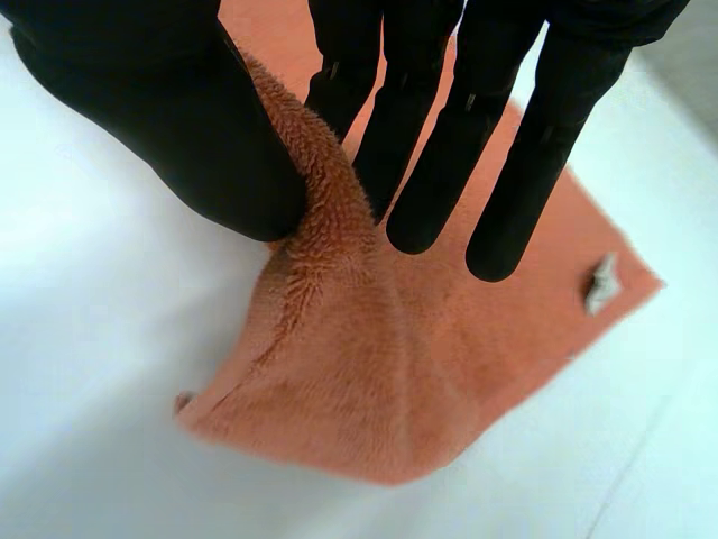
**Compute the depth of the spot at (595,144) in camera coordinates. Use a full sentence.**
Measured from the camera, the spot at (595,144) is 0.419m away.

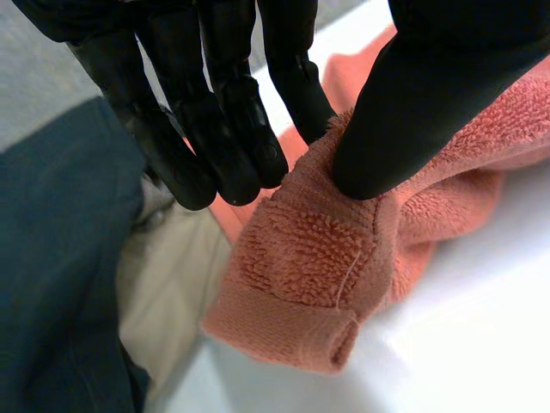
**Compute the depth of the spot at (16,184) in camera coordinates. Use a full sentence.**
Measured from the camera, the spot at (16,184) is 0.256m away.

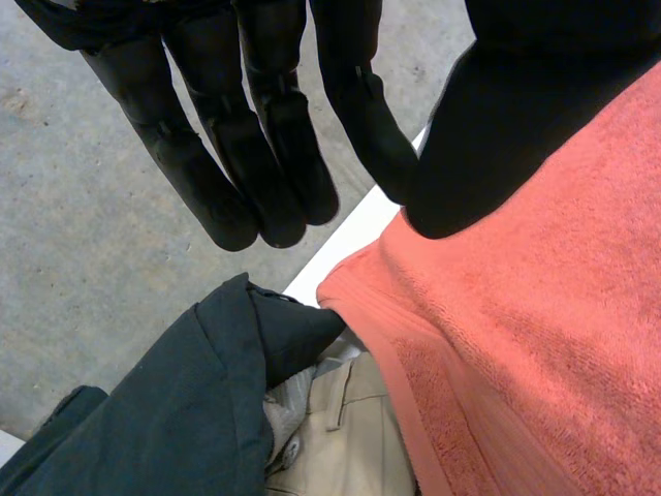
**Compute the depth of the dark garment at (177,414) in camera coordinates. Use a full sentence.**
Measured from the camera, the dark garment at (177,414) is 0.250m away.

